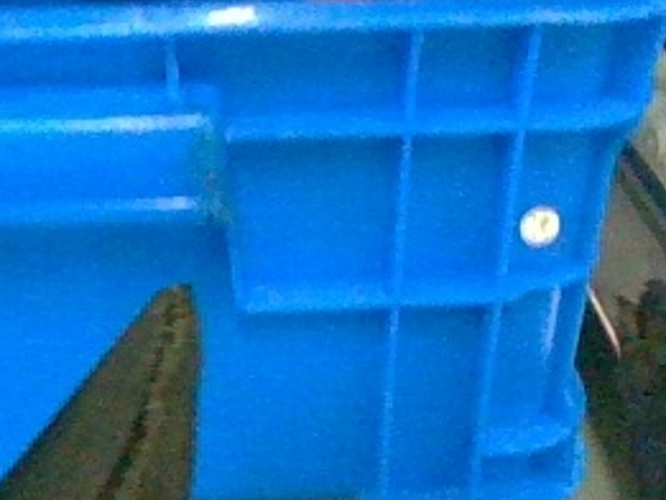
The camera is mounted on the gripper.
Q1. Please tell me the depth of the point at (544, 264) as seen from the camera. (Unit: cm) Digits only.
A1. 26.1

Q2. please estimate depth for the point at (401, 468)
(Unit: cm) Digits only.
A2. 29.4

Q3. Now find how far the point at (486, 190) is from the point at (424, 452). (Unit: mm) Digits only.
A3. 85

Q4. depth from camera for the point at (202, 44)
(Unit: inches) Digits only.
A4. 8.3

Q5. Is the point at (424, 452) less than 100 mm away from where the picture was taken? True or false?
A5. false

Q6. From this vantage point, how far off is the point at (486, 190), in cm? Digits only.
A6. 24.2

